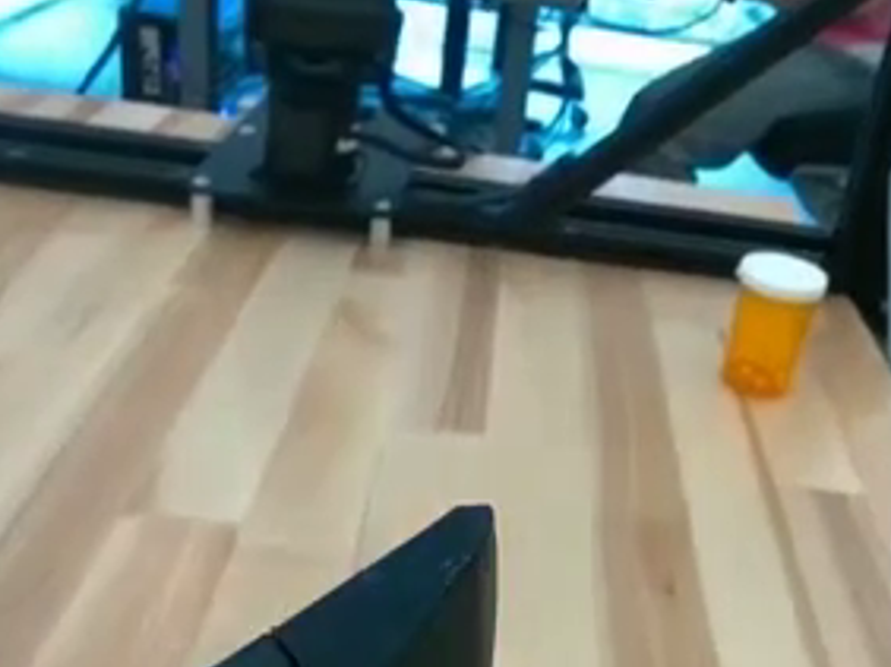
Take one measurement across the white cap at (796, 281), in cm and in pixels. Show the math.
Real size ~ 4.7 cm
Edge pixels: (740, 263), (827, 292)
Size in the image = sqrt((827 - 740)**2 + (292 - 263)**2) = 92 px
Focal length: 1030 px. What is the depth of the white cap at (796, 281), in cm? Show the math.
Depth = focal length * real size / size in the image = 1030 * 4.7 / 92 = 52.6 cm
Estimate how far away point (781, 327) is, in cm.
52.7
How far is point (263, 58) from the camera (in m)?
0.602
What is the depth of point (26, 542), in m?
0.360
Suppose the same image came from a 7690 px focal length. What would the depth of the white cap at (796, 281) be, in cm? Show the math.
Depth = focal length * real size / size in the image = 7690 * 4.7 / 92 = 392.9 cm
